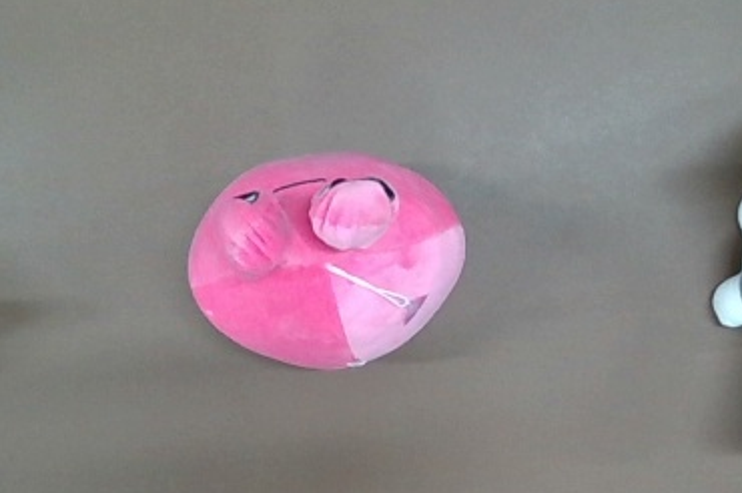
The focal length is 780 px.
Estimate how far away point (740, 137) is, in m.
0.602
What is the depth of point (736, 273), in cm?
61.9
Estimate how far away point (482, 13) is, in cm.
59.0
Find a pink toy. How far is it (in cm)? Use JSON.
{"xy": [327, 255], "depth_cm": 46.9}
